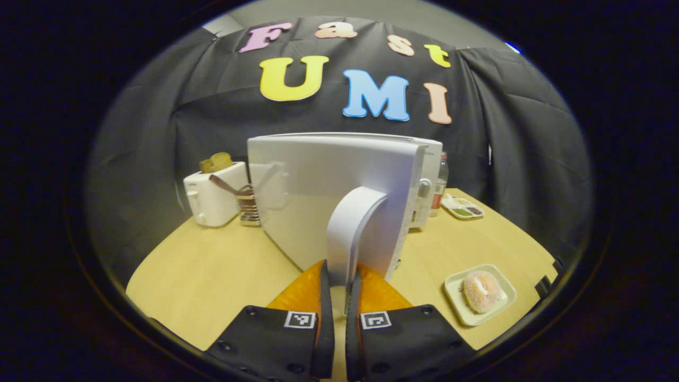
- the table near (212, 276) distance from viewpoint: 24 cm
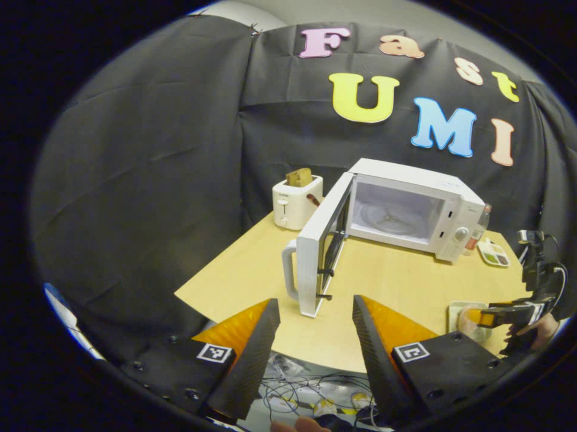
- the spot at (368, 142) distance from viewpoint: 85 cm
